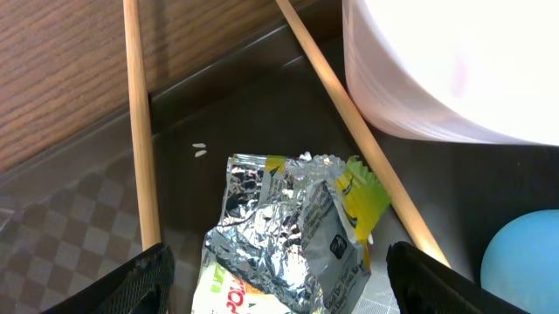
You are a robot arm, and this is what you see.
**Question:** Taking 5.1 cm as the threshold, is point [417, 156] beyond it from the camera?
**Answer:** yes

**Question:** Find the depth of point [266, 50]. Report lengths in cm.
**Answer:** 12.9 cm

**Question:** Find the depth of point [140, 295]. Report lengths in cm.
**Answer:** 7.5 cm

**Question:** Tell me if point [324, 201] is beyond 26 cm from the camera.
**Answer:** no

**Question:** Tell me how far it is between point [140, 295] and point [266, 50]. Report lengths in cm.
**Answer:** 10.6 cm

